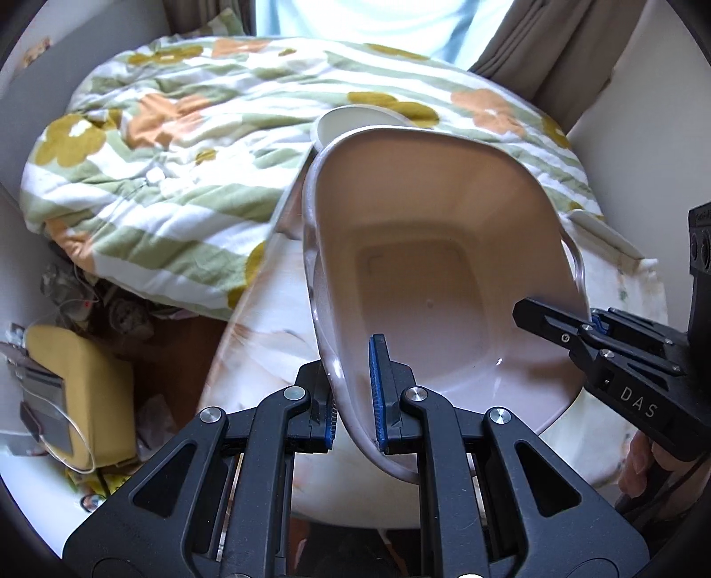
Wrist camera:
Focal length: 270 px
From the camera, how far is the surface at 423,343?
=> 15.2 cm
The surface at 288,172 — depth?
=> 48.4 cm
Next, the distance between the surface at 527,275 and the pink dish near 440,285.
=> 5.8 cm
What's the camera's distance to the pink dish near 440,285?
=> 16.5 cm
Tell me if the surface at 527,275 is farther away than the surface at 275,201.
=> Nope
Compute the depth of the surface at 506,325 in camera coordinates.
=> 15.7 cm
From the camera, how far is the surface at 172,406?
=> 69.2 cm
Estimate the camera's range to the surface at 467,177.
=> 14.5 cm
